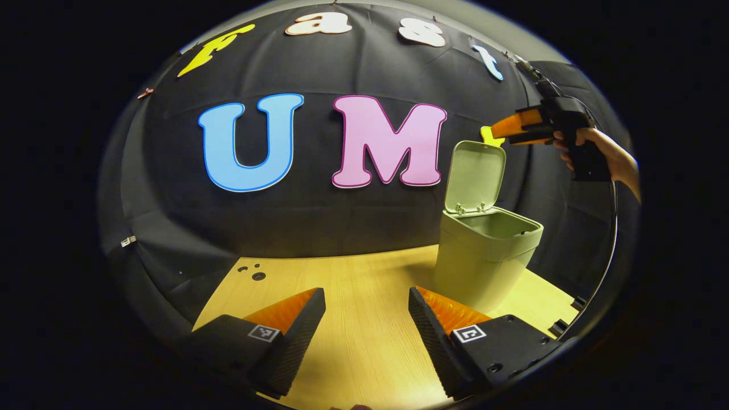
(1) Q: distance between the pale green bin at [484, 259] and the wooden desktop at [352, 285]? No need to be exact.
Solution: Approximately 40 cm.
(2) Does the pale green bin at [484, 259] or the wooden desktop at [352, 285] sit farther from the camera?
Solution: The farther one is the wooden desktop.
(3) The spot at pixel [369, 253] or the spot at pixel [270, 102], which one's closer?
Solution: Closer: the spot at pixel [270, 102]
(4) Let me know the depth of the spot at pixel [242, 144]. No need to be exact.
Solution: Maybe 38 cm.
